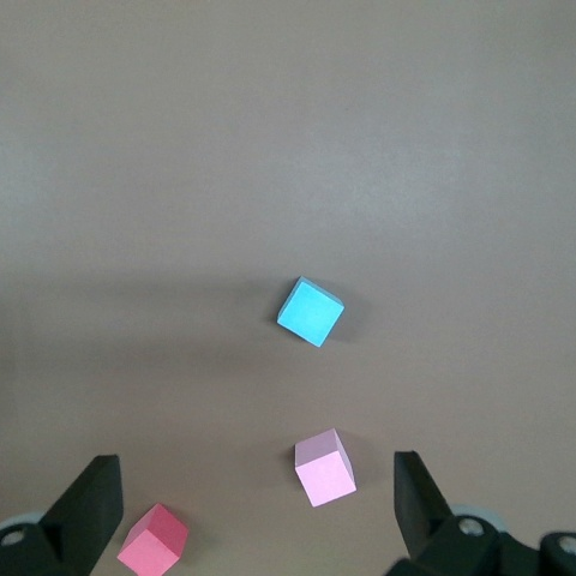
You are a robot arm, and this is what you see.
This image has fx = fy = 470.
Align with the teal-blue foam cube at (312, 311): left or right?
right
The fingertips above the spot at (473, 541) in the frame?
yes
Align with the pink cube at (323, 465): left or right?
right
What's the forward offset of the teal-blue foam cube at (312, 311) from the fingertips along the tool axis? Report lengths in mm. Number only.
394
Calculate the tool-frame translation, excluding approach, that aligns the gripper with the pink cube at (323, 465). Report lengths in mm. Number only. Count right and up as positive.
[57, -206]
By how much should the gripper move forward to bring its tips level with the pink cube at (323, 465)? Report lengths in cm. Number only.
39.3
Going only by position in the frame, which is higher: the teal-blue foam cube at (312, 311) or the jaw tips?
the teal-blue foam cube at (312, 311)
